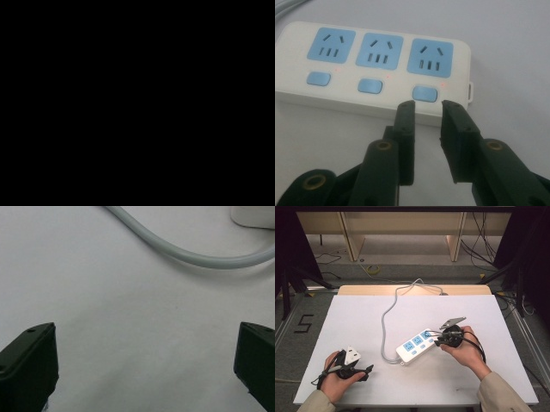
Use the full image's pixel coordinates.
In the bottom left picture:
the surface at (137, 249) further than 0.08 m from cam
yes
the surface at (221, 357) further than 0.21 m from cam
no
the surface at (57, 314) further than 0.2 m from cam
no
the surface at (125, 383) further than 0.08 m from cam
yes
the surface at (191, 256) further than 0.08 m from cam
yes
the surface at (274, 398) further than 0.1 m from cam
no
